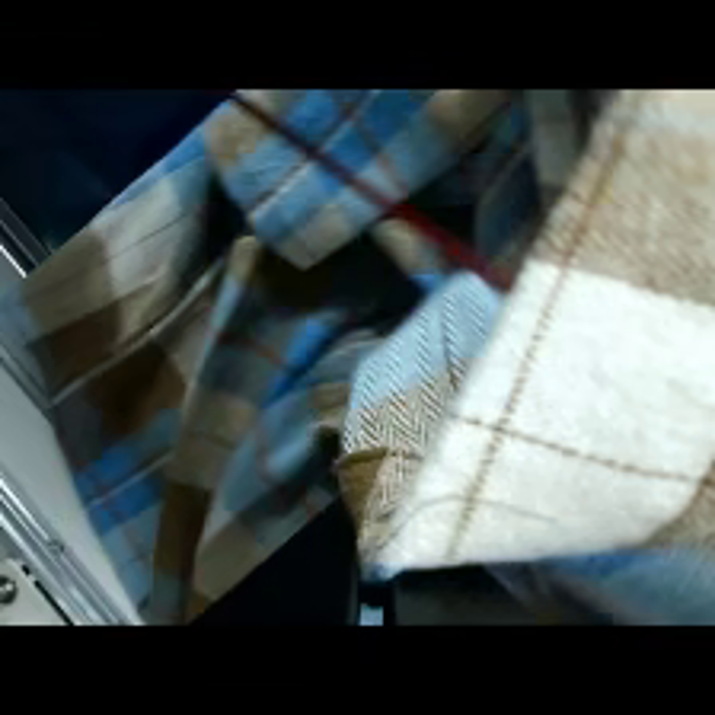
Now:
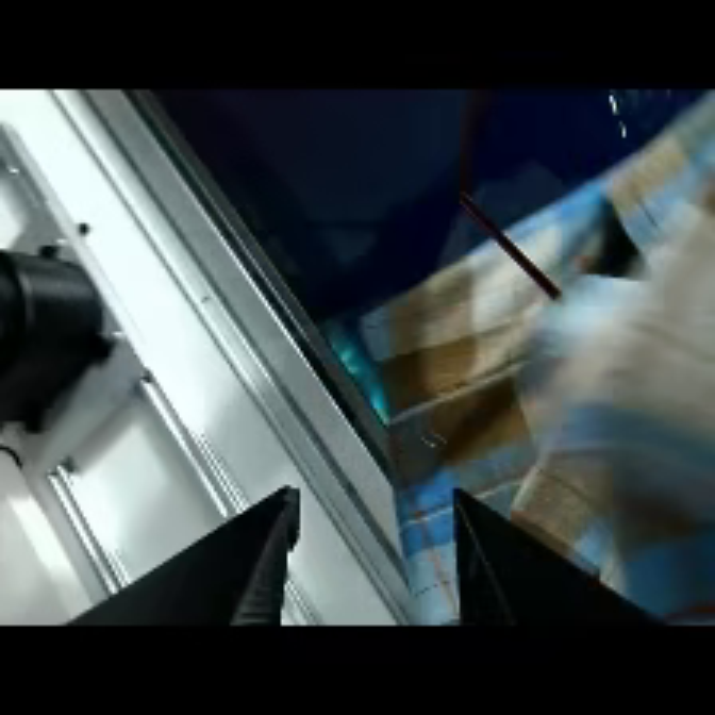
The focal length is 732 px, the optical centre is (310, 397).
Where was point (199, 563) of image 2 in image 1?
on the gripper
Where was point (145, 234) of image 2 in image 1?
out of view
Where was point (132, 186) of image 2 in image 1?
out of view
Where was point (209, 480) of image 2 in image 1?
out of view
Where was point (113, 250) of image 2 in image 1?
out of view
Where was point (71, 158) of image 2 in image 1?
out of view
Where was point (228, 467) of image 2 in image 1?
out of view
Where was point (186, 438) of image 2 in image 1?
out of view
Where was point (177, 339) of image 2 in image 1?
out of view
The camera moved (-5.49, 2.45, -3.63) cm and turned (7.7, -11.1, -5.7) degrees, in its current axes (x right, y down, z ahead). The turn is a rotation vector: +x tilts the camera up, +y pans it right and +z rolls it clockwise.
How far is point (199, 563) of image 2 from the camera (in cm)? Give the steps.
Match in image 1: it moves with the camera, so can't triangulate
Depth by eye ≈ 12.2 cm
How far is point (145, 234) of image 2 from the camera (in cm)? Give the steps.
Match in image 1: out of view, so can't triangulate
Depth by eye ≈ 54.1 cm
